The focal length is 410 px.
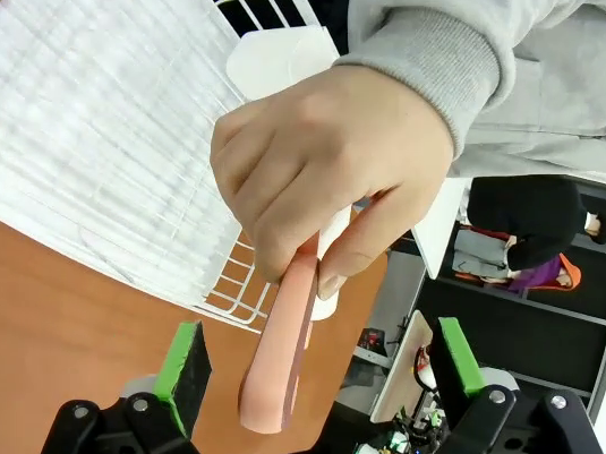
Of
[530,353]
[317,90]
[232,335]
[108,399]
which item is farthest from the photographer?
[530,353]

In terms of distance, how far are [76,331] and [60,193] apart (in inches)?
5.88

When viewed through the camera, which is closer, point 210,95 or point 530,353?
point 210,95

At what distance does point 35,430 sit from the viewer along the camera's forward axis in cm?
34.4

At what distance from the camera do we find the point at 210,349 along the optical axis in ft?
1.897

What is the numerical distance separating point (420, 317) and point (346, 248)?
199.3cm

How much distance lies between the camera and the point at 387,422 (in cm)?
218.6

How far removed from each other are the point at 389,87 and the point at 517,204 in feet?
7.393

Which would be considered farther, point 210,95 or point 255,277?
point 255,277

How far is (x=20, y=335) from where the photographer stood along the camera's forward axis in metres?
0.324

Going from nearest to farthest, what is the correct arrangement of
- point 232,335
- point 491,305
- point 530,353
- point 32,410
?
point 32,410
point 232,335
point 530,353
point 491,305

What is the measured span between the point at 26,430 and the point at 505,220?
2.339m

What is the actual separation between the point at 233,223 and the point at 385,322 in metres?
3.887

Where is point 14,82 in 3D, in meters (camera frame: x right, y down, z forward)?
(-0.245, -0.120, 0.271)

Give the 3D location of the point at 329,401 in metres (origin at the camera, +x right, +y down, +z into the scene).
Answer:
(0.068, 0.470, 1.038)

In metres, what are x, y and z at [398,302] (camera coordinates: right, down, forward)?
(1.044, 0.840, 4.394)

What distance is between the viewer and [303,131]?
191 mm

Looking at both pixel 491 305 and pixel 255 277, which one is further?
pixel 491 305

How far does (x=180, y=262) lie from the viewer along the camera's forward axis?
0.495 meters

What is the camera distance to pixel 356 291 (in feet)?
3.336

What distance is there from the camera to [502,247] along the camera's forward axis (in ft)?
9.684

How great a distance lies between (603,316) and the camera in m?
3.887

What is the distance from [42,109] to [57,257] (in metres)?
0.141
